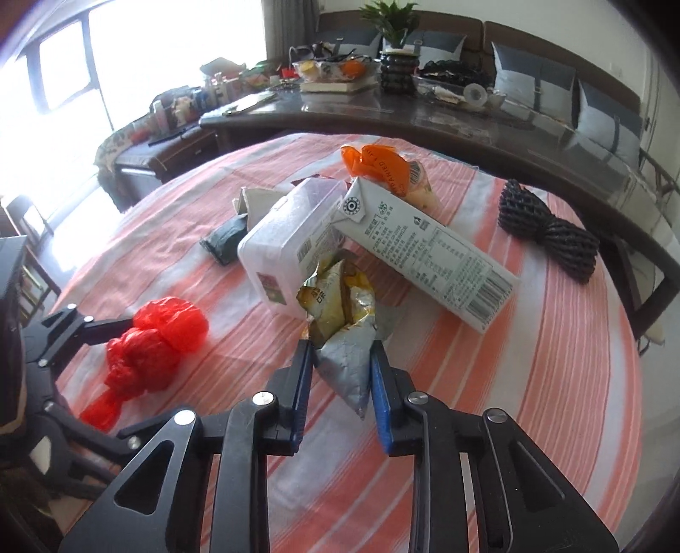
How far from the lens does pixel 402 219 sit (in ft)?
0.479

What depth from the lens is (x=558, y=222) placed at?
168mm

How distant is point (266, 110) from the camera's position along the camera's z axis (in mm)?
481

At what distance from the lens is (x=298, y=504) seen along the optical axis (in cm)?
10.0

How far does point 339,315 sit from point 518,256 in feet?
0.627

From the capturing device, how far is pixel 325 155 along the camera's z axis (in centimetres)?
33.3

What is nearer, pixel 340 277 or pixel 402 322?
pixel 340 277

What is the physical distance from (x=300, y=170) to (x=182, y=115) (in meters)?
0.992

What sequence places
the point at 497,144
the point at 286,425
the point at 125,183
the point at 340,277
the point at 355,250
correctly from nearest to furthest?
the point at 286,425 < the point at 340,277 < the point at 355,250 < the point at 497,144 < the point at 125,183

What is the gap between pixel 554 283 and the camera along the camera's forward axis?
0.175m

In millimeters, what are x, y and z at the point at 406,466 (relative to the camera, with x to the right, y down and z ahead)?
(37, 99, 111)

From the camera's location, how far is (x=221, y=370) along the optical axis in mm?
152

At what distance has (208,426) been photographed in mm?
65

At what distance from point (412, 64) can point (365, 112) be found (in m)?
0.283

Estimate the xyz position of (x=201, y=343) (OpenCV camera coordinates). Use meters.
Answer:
(-0.093, 0.042, 0.159)

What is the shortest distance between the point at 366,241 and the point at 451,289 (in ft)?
0.192

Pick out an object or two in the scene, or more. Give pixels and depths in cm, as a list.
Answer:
- milk carton [425,251]: 14.1 cm
- crumpled snack bag [340,323]: 11.6 cm

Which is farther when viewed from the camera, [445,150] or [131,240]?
[445,150]
